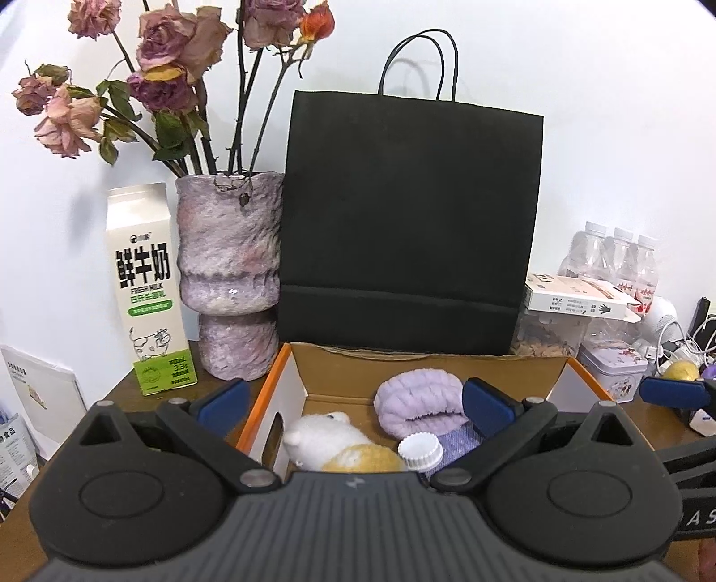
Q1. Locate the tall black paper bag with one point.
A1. (410, 224)

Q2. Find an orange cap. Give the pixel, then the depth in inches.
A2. I can't find the orange cap in this picture.

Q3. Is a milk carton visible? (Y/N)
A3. Y

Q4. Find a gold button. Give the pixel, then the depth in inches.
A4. I don't see a gold button.

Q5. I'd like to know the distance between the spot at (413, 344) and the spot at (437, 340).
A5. From the spot at (413, 344) to the spot at (437, 340) it is 1.0 inches.

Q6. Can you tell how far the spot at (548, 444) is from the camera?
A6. Relative to the camera, the spot at (548, 444) sits at a depth of 3.1 inches.

